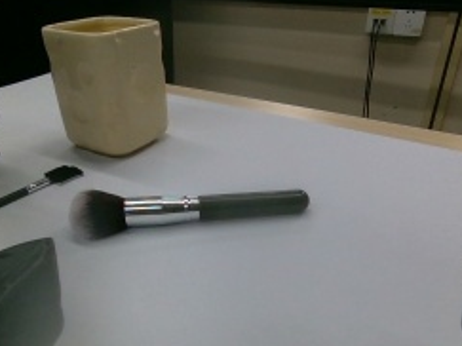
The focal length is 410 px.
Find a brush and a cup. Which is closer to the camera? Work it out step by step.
Brush: pixel (105, 213), depth ~ 27.7 cm
Cup: pixel (105, 48), depth ~ 32.7 cm
Depths: 27.7 < 32.7
Closer to the camera: brush
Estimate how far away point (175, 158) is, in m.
0.381
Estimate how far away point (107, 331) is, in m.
0.213
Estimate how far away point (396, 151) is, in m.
0.384
